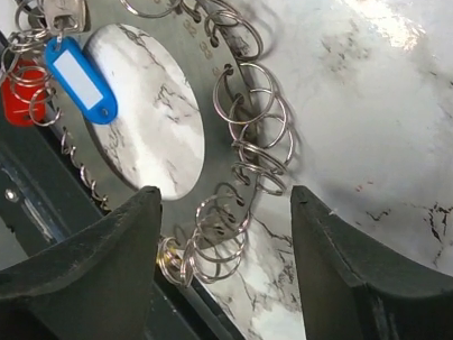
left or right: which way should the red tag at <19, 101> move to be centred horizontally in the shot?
right
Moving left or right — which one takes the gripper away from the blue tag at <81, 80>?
right
